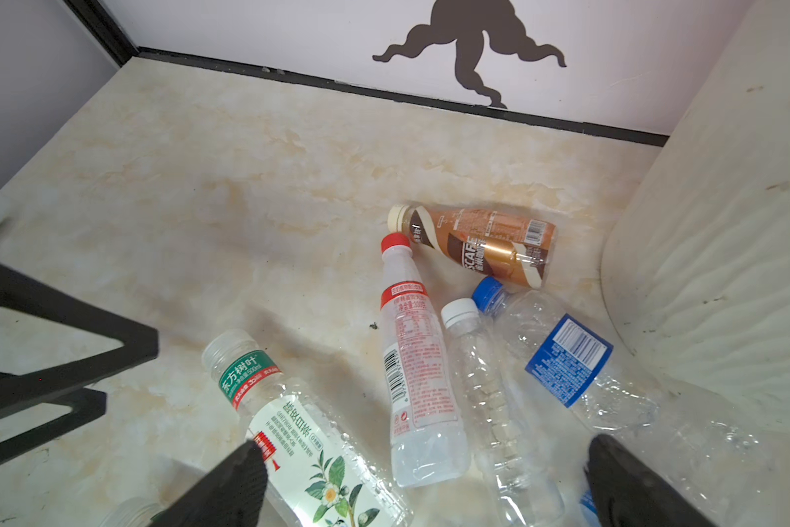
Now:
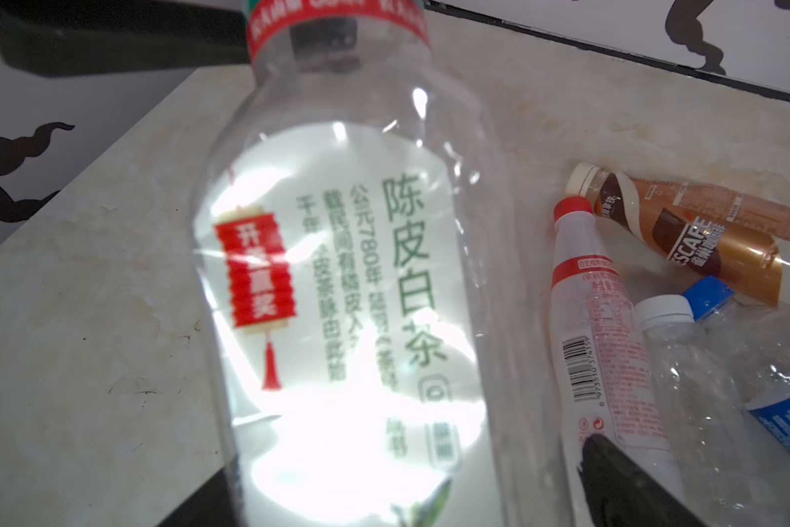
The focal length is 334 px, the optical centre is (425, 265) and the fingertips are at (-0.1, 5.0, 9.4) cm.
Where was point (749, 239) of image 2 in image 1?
[500, 246]
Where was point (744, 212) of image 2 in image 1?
[495, 227]
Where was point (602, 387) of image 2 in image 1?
[406, 387]
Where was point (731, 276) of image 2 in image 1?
[500, 273]
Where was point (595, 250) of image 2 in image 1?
[404, 276]
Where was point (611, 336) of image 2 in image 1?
[411, 345]
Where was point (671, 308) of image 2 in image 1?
[460, 309]
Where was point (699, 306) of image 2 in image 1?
[482, 302]
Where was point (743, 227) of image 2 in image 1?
[495, 239]
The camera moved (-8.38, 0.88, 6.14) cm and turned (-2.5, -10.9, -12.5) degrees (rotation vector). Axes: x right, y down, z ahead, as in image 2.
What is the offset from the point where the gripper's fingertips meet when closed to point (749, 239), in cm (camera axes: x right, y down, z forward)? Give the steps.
Same point in image 1: (500, 246)
Lens distortion: small
With the camera's turn undone = (500, 246) rotated by (2.5, 10.9, 12.5) degrees = (575, 255)
Disparity in x = 575 - 749 = -174 px
Pixels from centre = 575 - 425 = 150 px
Depth = (focal length * move right - pixels from centre * move ahead) / disparity = (334 * (-8.38) - 150 * 6.14) / (-174) = (-2798.92 - 921) / (-174) = -3719.92 / (-174) = 21.4 cm
Right of the camera ≈ 20.8 cm
Down from the camera ≈ -1.5 cm
From the fingertips = (right, down, depth) - fingertips = (20.8, -1.5, 21.4) - (-0.1, 5.0, 9.4) = (20.9, -6.5, 12.0) cm
Between the fingers? no
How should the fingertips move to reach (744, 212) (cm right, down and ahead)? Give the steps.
Same point in image 1: (495, 227)
Lens distortion: small
With the camera's turn undone = (495, 227) rotated by (2.5, 10.9, 12.5) degrees = (574, 234)
Disparity in x = 574 - 744 = -170 px
Pixels from centre = 574 - 425 = 149 px
Depth = (focal length * move right - pixels from centre * move ahead) / disparity = (334 * (-8.38) - 149 * 6.14) / (-170) = (-2798.92 - 914.86) / (-170) = -3713.78 / (-170) = 21.8 cm
Right of the camera ≈ 20.9 cm
Down from the camera ≈ -3.2 cm
From the fingertips = (right, down, depth) - fingertips = (20.9, -3.2, 21.8) - (-0.1, 5.0, 9.4) = (21.0, -8.2, 12.4) cm
Between the fingers? no
